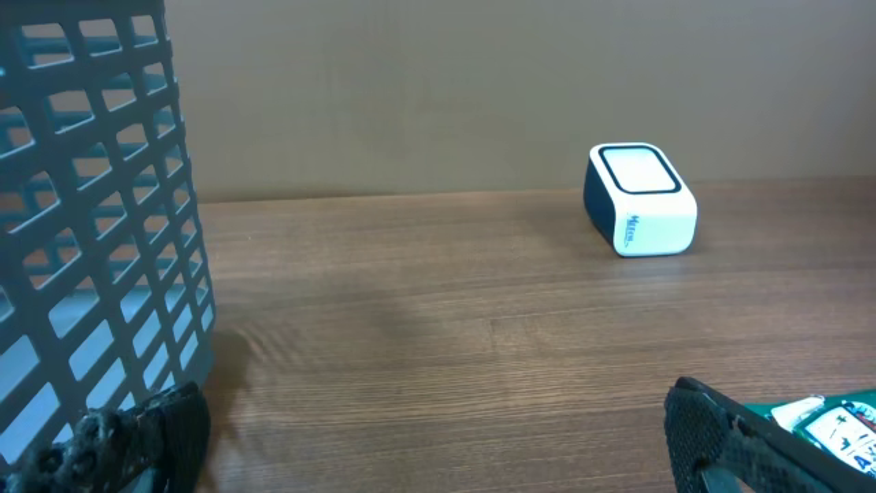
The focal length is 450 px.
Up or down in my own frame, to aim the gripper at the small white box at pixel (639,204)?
To aim directly at the small white box at pixel (639,204), the end effector must shift, in its own frame, down.
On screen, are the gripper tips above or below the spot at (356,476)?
In the picture, the gripper tips are above the spot at (356,476).
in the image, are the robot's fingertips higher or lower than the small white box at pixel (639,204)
The robot's fingertips are lower in the image.
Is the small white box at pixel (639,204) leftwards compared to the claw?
No.
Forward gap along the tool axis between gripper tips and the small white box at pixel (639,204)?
Projected onto the approach axis, the distance from the fingertips to the small white box at pixel (639,204) comes to 0.351 m.
